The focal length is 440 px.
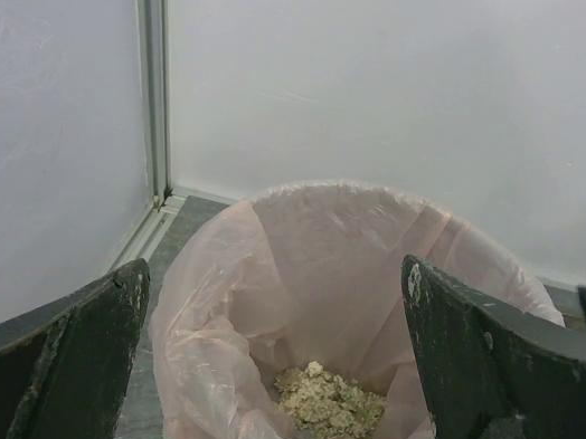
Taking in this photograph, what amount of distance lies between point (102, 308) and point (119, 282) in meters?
0.01

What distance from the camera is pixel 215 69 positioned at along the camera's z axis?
0.63 m

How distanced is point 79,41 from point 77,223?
8.65 inches

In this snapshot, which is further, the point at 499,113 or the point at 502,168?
the point at 502,168

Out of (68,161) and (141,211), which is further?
(141,211)

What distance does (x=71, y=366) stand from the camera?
0.10 m

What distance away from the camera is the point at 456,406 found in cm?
10.6

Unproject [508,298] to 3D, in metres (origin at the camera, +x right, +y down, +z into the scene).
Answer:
(0.152, 0.056, 0.314)

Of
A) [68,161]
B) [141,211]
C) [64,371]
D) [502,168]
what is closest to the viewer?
[64,371]

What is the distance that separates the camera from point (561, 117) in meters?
0.59

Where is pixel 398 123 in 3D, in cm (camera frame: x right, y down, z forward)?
(15.1, -13.8, 63.2)

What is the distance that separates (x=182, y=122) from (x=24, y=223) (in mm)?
315

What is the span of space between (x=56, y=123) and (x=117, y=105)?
0.13m

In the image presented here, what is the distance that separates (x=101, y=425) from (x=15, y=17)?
15.48 inches

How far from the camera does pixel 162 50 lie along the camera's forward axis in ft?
2.01

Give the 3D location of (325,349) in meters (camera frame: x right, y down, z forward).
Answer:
(0.036, 0.142, 0.484)

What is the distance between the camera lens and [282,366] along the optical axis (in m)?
0.49

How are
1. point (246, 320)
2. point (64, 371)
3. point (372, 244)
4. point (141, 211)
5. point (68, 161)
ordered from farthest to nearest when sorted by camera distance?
1. point (141, 211)
2. point (68, 161)
3. point (372, 244)
4. point (246, 320)
5. point (64, 371)

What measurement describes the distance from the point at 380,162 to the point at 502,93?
189mm

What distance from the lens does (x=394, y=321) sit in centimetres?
41.7

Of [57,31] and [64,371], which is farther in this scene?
[57,31]

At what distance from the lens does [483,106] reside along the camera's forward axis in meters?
0.59

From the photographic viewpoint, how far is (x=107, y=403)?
4.50 inches
